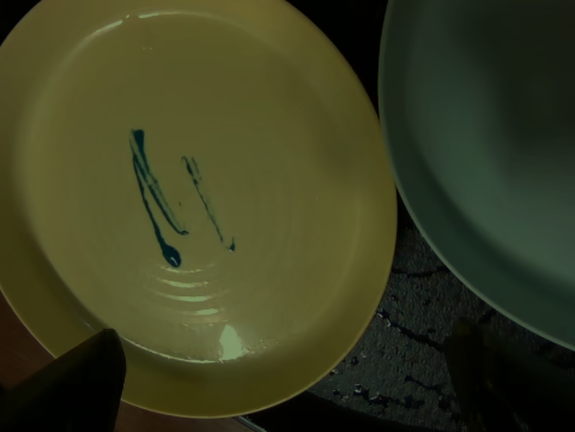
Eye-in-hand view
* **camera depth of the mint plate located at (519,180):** 14 cm
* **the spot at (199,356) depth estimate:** 19 cm
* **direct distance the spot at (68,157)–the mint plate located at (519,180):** 19 cm
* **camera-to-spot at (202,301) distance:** 18 cm
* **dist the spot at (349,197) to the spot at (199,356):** 11 cm
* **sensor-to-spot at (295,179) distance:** 16 cm
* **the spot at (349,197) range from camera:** 15 cm
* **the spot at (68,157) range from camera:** 18 cm
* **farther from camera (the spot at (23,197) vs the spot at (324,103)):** the spot at (23,197)
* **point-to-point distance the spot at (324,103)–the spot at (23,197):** 15 cm
